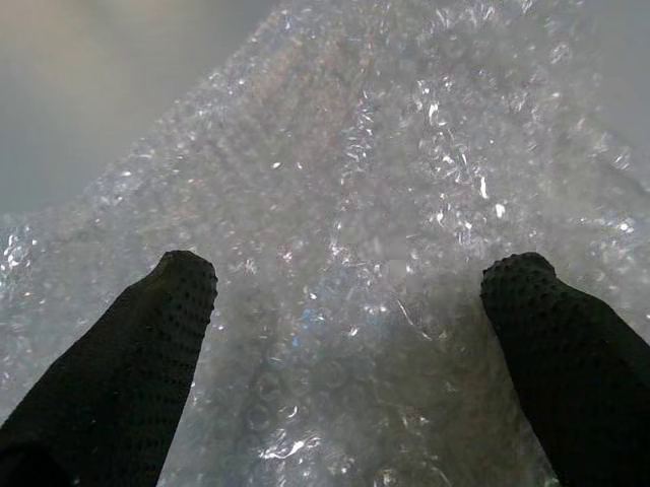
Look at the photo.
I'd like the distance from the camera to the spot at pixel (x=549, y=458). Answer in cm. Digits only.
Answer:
7.3
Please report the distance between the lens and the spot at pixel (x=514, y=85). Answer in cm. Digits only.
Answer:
12.4
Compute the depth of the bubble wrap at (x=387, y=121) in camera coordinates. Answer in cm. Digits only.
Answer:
12.9
